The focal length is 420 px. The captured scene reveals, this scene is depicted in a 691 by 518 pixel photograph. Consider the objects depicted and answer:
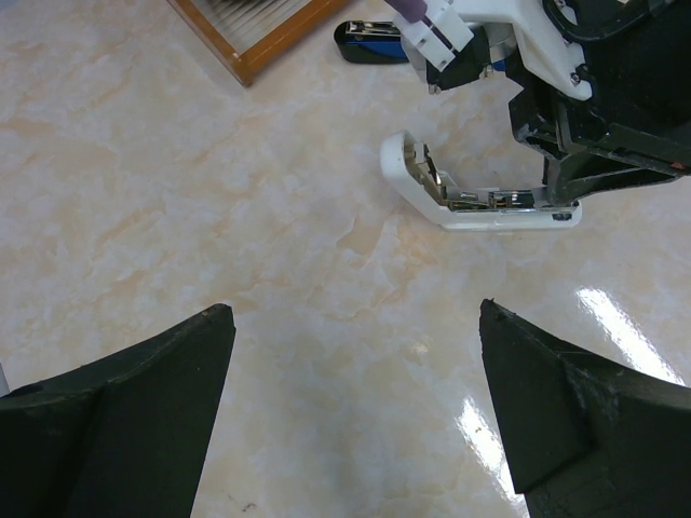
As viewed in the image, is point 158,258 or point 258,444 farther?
point 158,258

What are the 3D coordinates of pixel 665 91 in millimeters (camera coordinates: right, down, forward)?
(124, -66, 164)

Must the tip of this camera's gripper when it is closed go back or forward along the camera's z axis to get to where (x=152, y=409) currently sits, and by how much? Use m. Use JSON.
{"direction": "back", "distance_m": 0.057}

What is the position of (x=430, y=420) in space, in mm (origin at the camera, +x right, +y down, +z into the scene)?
(57, 116, 303)

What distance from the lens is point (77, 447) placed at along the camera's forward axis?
0.068 meters

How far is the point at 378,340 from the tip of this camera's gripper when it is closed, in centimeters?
17.9

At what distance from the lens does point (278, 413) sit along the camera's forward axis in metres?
0.320

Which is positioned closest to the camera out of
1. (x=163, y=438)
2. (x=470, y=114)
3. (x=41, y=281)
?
(x=163, y=438)

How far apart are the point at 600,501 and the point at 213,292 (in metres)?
0.320

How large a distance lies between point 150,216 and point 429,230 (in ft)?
0.812

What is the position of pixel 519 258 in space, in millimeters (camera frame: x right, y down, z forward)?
(129, -1, 321)

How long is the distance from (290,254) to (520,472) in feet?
0.871

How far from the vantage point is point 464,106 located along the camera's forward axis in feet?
1.175

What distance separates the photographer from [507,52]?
0.160 m

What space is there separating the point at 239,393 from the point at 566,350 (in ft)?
0.923

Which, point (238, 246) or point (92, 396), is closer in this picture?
point (92, 396)

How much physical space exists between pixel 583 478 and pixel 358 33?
1.204ft

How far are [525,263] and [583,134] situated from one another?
6.55 inches

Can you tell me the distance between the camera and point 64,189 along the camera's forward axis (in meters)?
0.401

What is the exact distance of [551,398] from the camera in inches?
3.59

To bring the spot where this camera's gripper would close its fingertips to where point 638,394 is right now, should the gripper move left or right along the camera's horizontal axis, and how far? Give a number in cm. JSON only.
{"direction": "right", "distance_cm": 4.7}

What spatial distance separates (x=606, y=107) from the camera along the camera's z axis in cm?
16.6

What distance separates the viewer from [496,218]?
318 mm

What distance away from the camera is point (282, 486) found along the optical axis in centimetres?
30.7

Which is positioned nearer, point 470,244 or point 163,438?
point 163,438

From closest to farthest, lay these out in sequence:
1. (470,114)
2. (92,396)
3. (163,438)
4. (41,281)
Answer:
(92,396)
(163,438)
(470,114)
(41,281)

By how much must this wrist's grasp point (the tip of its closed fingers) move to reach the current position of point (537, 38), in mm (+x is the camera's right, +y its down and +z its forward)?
(67, -100, 3)
